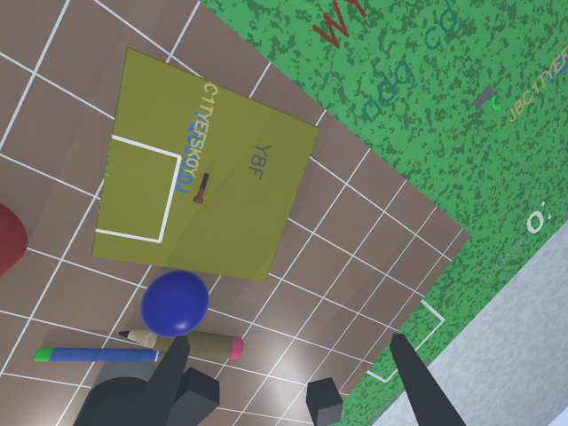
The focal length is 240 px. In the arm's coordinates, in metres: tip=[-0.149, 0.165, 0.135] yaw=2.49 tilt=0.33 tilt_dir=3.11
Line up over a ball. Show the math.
Ball: at (174, 303)
Where the gripper would land: (266, 277)
Offset right in the picture: about -0.056 m
Offset up in the picture: about 0.003 m
Picture right, in the arm's axes = (cos(yaw), sin(yaw)) = (cos(2.49), sin(2.49)) = (-0.795, 0.606)
Picture up, in the arm's axes = (-sin(yaw), cos(yaw)) = (-0.606, -0.795)
Move = offset right * picture right + offset up * picture up = -0.056 * (-0.795, 0.606) + 0.003 * (-0.606, -0.795) = (0.043, -0.036) m
Goal = tip + move = (-0.149, 0.165) + (0.043, -0.036) = (-0.106, 0.129) m
Length of the move = sqrt(0.043^2 + (-0.036)^2) = 0.056 m
Lined up to begin with (within 0.02 m)? 0.056 >= 0.02, so no
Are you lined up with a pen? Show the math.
Pen: at (97, 354)
Where the gripper would land: (266, 277)
Offset right in the picture: about -0.116 m
Offset up in the picture: about -0.048 m
Picture right, in the arm's axes = (cos(yaw), sin(yaw)) = (cos(2.49), sin(2.49)) = (-0.795, 0.606)
Picture up, in the arm's axes = (-sin(yaw), cos(yaw)) = (-0.606, -0.795)
Move = offset right * picture right + offset up * picture up = -0.116 * (-0.795, 0.606) + (-0.048) * (-0.606, -0.795) = (0.121, -0.032) m
Goal = tip + move = (-0.149, 0.165) + (0.121, -0.032) = (-0.028, 0.133) m
Length of the move = sqrt(0.121^2 + (-0.032)^2) = 0.125 m
Lined up (within 0.02 m)? 0.125 >= 0.02, so no
